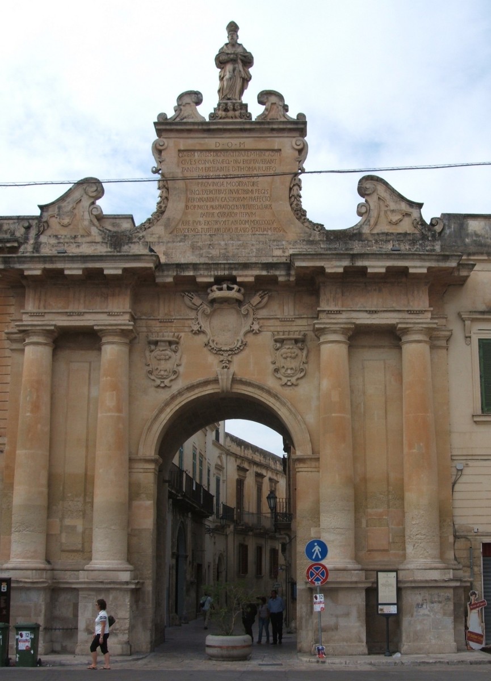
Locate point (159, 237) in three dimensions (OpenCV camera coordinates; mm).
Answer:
(-1917, -2305, 20641)

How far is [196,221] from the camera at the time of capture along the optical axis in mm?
20781

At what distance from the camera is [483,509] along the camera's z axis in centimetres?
1962

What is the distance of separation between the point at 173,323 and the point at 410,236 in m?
5.58

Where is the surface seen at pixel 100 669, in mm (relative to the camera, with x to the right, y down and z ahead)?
(-2608, 5927, 16625)

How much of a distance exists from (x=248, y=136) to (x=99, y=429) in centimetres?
740

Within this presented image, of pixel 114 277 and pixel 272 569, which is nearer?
pixel 114 277

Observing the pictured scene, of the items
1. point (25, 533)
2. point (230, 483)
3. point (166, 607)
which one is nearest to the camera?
point (25, 533)

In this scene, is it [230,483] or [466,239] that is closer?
[466,239]

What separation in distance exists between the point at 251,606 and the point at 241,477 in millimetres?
26916

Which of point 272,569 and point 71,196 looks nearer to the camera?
point 71,196

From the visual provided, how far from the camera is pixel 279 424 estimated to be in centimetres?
2255

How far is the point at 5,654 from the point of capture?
1727 cm

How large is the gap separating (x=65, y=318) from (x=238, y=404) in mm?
4608

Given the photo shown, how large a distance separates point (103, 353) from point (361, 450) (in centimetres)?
596

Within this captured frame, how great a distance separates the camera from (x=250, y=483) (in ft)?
172

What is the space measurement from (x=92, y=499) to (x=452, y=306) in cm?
900

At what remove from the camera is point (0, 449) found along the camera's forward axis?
20297mm

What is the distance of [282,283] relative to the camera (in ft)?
66.8

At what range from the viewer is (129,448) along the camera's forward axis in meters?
20.0

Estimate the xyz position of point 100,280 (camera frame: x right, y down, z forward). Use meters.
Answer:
(-3.20, -1.33, 20.31)

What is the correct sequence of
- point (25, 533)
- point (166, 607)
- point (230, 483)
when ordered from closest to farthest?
point (25, 533)
point (166, 607)
point (230, 483)

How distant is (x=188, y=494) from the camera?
35.6 meters
